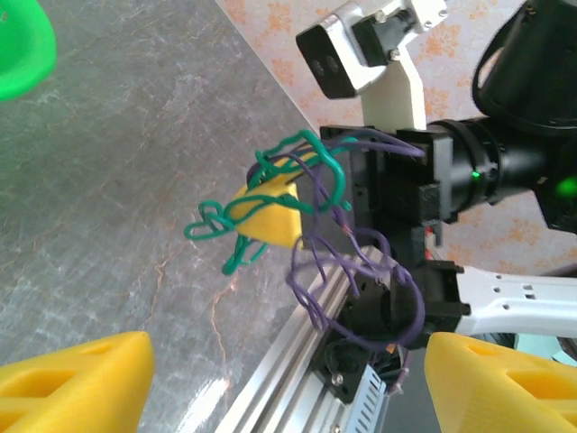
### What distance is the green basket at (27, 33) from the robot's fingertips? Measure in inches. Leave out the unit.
11.2

